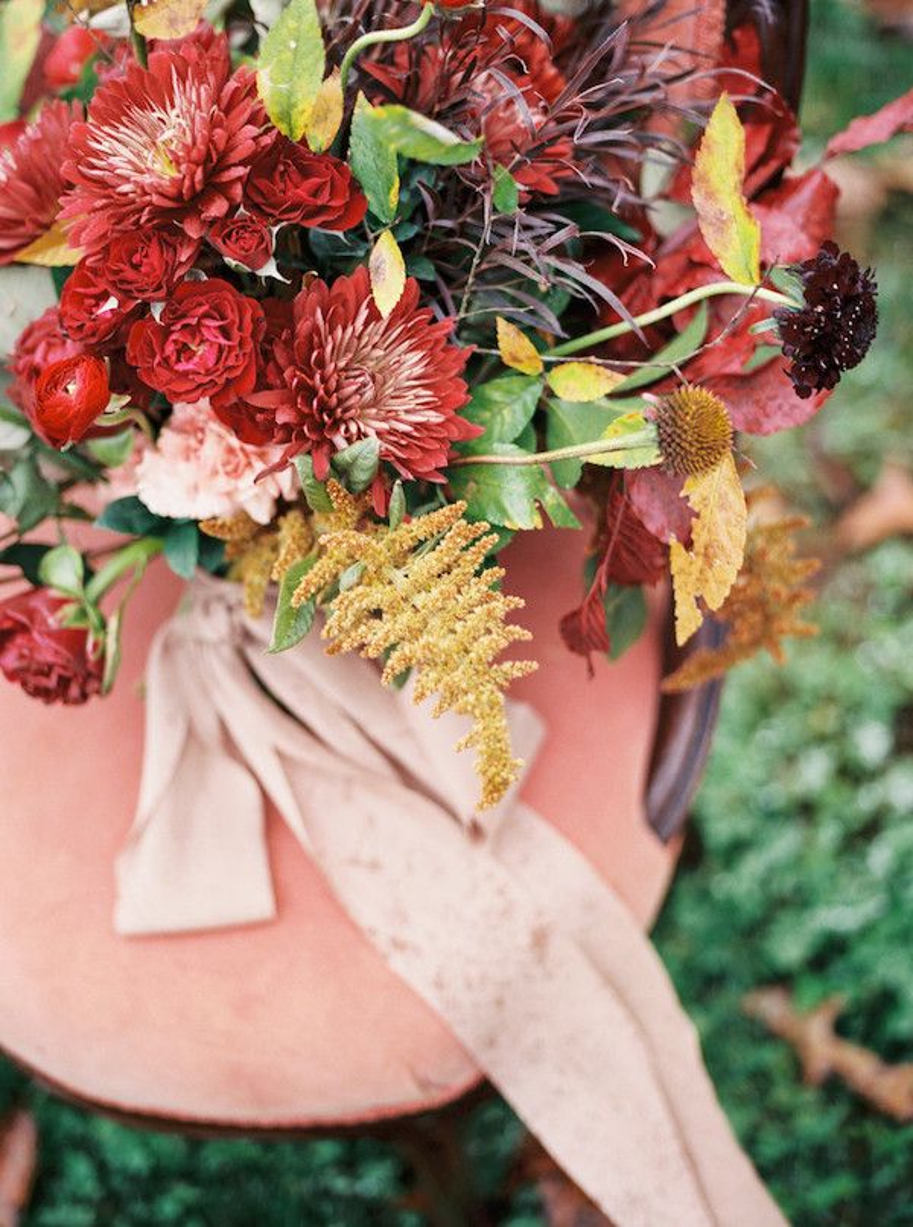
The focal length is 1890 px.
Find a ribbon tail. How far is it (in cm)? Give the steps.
Position in the image: (190, 807)
Endpoints: (178, 618), (194, 929)
Apparent size = sqrt((194 - 178)**2 + (929 - 618)**2) = 311 px
Real size ~ 16.3 cm
Depth = focal length * real size / apparent size = 1890 * 16.3 / 311 = 99.1 cm
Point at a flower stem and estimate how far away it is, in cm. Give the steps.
Position in the image: (665, 312)
Endpoints: (543, 355), (784, 294)
Apparent size = sqrt((784 - 543)**2 + (355 - 294)**2) = 249 px
Real size ~ 10.5 cm
Depth = focal length * real size / apparent size = 1890 * 10.5 / 249 = 79.7 cm
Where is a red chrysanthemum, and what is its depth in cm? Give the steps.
Position in the image: (365, 379)
Endpoints: (274, 352), (478, 431)
Apparent size = sqrt((478 - 274)**2 + (431 - 352)**2) = 219 px
Real size ~ 9.0 cm
Depth = focal length * real size / apparent size = 1890 * 9.0 / 219 = 77.7 cm
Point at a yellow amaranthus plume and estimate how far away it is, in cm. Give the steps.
Position in the image: (426, 618)
Endpoints: (332, 481), (521, 764)
Apparent size = sqrt((521 - 332)**2 + (764 - 481)**2) = 340 px
Real size ~ 14.0 cm
Depth = focal length * real size / apparent size = 1890 * 14.0 / 340 = 77.8 cm
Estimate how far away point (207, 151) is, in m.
0.74
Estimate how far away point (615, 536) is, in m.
0.85
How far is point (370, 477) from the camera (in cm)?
78.5
